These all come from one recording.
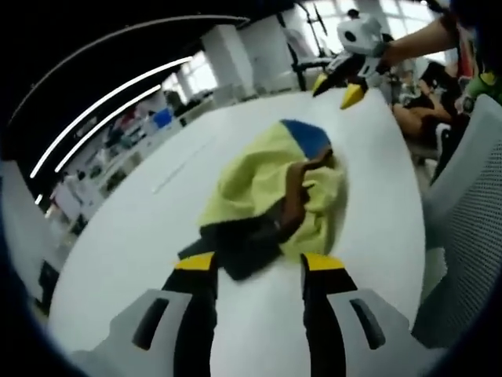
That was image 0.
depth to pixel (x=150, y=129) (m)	2.342
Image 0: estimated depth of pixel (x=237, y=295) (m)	0.150
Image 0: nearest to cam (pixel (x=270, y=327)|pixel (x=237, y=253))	pixel (x=270, y=327)
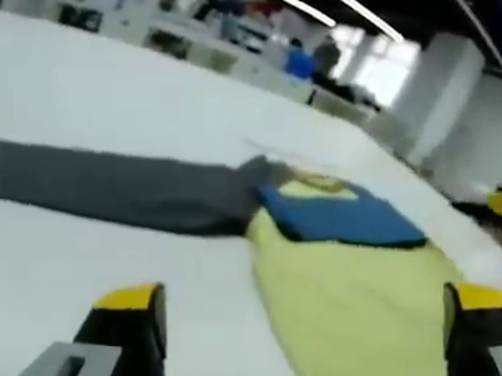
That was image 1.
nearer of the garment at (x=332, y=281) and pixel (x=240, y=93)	garment at (x=332, y=281)
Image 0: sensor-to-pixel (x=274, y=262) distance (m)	0.168
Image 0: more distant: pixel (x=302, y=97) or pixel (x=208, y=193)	pixel (x=302, y=97)
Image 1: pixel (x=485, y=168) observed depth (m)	3.405
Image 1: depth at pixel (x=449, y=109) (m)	3.558
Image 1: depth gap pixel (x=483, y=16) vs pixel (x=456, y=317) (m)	2.317
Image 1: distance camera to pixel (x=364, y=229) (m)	0.384
